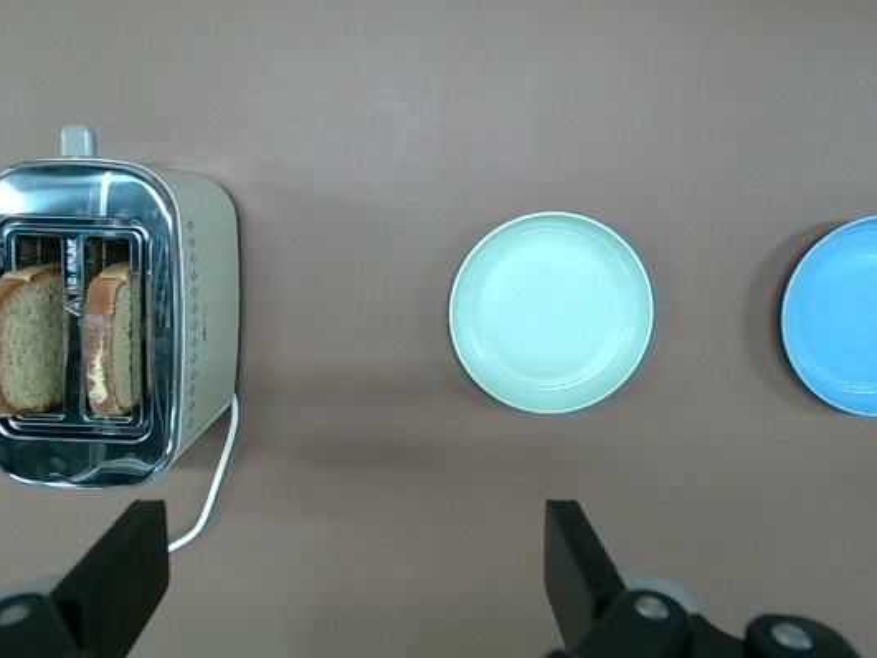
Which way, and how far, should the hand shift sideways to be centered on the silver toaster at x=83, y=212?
left by 22.0 cm
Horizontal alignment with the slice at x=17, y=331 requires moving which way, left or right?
left
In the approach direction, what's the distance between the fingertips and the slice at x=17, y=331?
28.5 cm
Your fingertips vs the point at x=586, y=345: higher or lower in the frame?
lower
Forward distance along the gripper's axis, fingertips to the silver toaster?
30.7 cm
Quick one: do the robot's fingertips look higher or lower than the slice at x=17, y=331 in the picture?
lower
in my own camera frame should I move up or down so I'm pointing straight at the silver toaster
up
